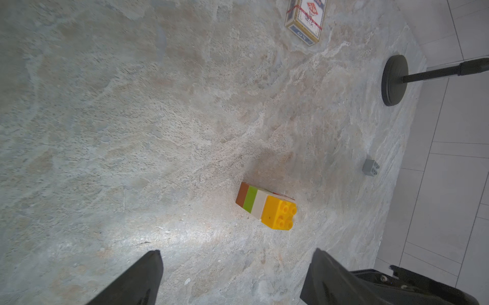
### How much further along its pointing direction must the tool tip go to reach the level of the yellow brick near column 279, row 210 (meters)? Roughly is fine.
0.08 meters.

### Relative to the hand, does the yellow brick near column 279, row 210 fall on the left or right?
Right.

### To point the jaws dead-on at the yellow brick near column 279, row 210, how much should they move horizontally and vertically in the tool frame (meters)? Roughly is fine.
0.05 meters to the right, 0.04 meters down.

